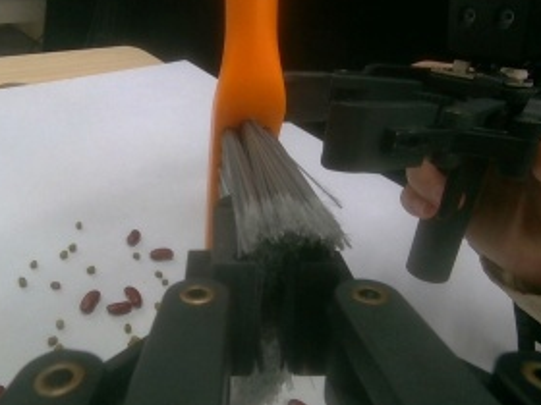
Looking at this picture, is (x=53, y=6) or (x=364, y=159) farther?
(x=53, y=6)

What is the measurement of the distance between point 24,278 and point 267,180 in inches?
7.95

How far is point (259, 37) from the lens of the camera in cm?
14.1

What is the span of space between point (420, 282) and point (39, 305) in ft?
1.006

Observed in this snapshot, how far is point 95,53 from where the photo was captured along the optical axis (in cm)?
55.6

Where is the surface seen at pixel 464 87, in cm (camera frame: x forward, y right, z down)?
(19.8, 8.6, -5.1)

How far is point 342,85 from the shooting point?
0.195m

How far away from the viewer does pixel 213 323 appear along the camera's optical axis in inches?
2.51

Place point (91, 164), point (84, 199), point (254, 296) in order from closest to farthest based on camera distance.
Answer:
point (254, 296), point (84, 199), point (91, 164)

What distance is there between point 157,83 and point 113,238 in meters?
0.283

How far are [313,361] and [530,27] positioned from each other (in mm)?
173

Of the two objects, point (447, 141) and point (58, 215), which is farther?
point (58, 215)

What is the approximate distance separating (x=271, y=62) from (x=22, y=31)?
6.584ft

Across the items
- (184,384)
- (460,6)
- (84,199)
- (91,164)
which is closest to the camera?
(184,384)

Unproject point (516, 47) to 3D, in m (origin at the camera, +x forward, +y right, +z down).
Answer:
(0.190, 0.103, -0.066)

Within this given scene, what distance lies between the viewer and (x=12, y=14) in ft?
4.496

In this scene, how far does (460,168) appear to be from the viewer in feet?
0.612

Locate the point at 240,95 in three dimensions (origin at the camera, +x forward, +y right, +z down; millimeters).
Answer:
(138, -10, -35)

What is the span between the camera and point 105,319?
9.22 inches

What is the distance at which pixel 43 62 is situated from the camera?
1.593 feet

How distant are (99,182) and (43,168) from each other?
1.74 inches

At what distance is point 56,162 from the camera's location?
323mm

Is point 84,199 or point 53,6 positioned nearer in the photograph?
point 84,199
